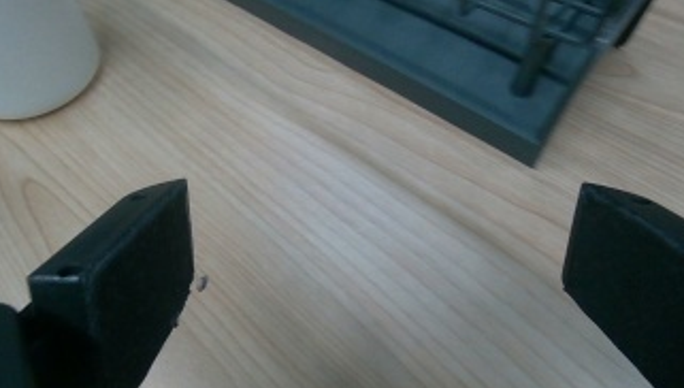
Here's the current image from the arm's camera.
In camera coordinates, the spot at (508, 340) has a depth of 148 mm.
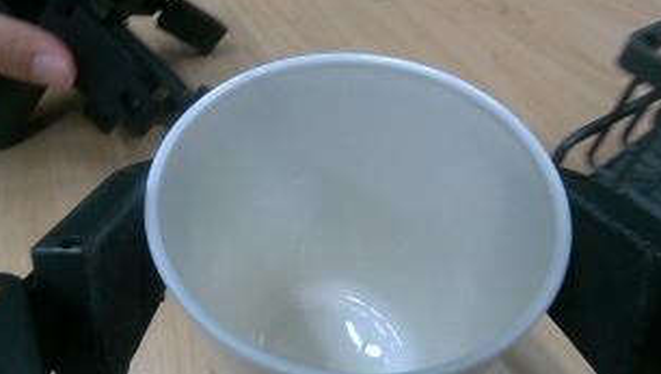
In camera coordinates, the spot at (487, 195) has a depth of 99 mm.
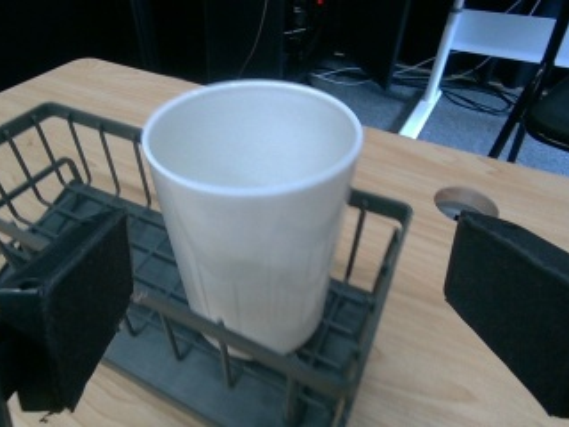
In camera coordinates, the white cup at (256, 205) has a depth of 104 mm.
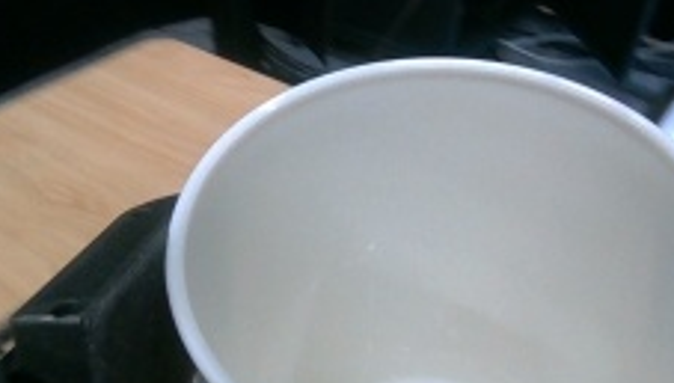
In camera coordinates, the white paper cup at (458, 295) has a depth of 137 mm.
